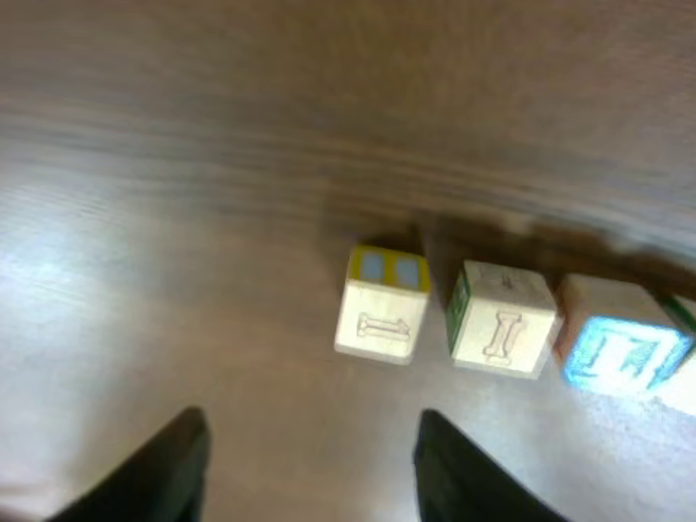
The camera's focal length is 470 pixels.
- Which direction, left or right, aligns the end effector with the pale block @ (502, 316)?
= right
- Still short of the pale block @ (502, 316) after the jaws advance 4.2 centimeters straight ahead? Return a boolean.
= True
